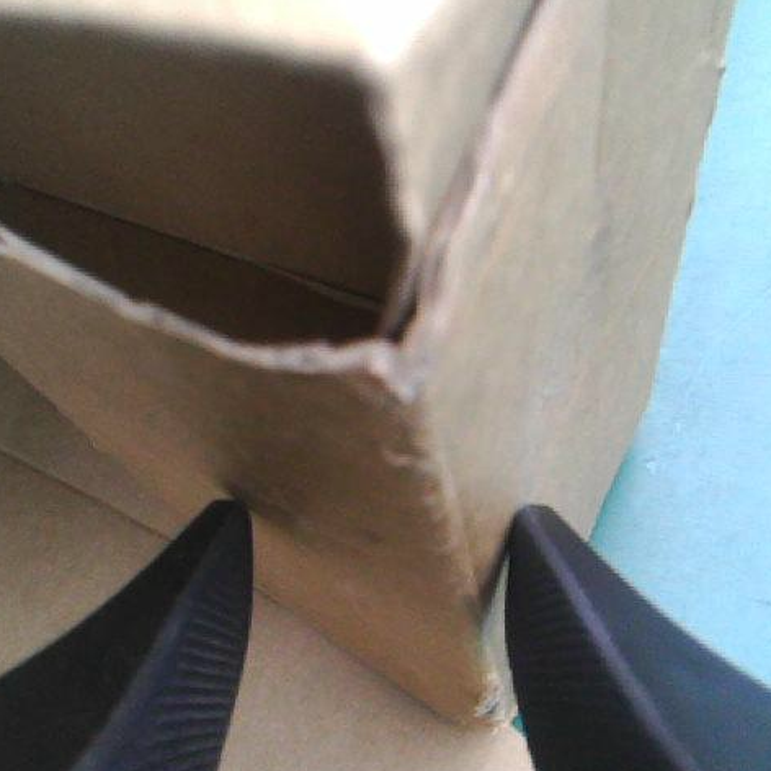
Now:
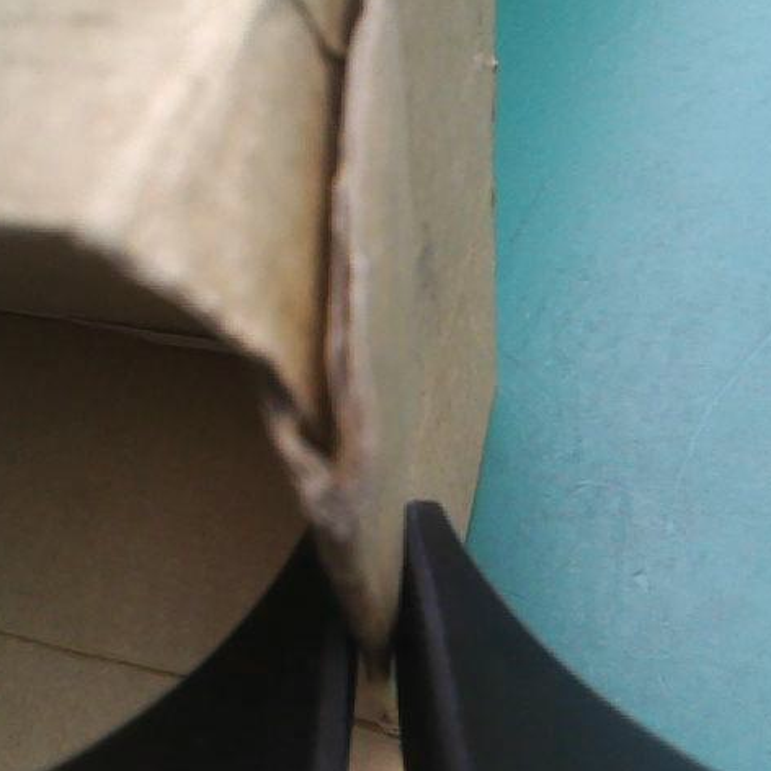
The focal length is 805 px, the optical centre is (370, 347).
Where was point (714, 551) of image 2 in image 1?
[720, 452]
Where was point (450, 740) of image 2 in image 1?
on the gripper
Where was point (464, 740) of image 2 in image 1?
on the gripper
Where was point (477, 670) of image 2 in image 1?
on the gripper
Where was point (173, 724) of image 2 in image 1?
on the gripper
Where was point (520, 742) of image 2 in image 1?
on the gripper
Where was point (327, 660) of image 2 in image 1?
on the gripper
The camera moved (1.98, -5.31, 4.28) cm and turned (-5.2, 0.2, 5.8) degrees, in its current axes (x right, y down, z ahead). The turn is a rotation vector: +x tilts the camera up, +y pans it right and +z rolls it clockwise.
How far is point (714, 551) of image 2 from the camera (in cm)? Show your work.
Same point in image 1: (720, 452)
Lens distortion: small
With the camera's turn undone = (720, 452) rotated by (5.2, -0.2, -5.8) degrees = (720, 343)
Shift in y = 343 − 551 = -208 px
Pixels from centre = 343 − 347 = -4 px
Depth = (focal length × move down − pixels from centre × move ahead) ÷ shift = (805 × (-5.31) − (-4) × 4.28) ÷ (-208) = (-4274.55 − (-17.12)) ÷ (-208) = -4257.43 ÷ (-208) = 20.5 cm
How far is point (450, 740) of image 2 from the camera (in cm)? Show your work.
Same point in image 1: it moves with the camera, so can't triangulate
Depth by eye ≈ 6.4 cm
